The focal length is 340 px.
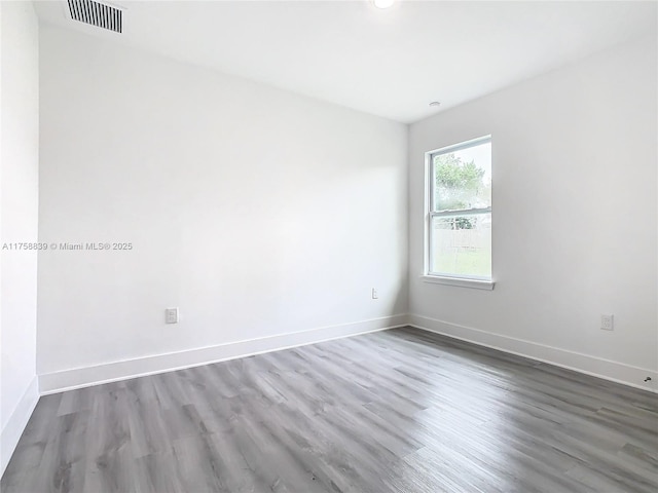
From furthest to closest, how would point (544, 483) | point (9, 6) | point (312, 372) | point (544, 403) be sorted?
point (312, 372)
point (544, 403)
point (9, 6)
point (544, 483)

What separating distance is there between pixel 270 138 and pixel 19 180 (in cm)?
194

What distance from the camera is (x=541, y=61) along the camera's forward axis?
9.16 ft

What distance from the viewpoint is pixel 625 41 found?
99.7 inches

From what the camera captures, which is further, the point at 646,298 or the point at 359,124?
the point at 359,124

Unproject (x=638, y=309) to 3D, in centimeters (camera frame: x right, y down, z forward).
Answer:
(225, 46, 250)

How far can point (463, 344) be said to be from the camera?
3.50 m

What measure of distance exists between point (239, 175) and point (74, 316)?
166 cm

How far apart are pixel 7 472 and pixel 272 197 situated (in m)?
2.47

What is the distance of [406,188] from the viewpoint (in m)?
4.34

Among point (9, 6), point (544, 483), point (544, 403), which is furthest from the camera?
point (544, 403)

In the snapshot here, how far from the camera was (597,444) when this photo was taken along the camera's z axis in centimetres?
177

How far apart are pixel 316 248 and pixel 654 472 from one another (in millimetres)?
2780

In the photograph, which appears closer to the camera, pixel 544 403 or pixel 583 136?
pixel 544 403

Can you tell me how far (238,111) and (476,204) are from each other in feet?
8.39

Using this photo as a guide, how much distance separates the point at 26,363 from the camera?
80.3 inches

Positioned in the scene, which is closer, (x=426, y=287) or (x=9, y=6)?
(x=9, y=6)

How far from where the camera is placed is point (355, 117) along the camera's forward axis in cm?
388

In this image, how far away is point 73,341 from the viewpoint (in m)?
2.43

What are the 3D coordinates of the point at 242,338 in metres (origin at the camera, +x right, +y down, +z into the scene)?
(-0.79, 0.84, 3.13)

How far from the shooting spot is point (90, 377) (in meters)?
2.47

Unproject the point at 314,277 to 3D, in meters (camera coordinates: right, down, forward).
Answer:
(-0.15, 0.33, 3.57)

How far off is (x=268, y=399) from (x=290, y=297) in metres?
1.24
